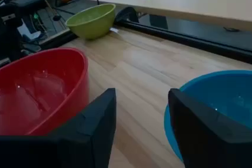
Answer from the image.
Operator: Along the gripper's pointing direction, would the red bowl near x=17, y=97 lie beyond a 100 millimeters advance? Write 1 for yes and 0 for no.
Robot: 1
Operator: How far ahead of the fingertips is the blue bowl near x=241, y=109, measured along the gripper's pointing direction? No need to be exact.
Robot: Approximately 10 centimeters
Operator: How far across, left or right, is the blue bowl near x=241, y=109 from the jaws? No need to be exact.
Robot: Right: 13 centimeters
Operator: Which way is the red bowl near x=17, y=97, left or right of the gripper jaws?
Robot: Left
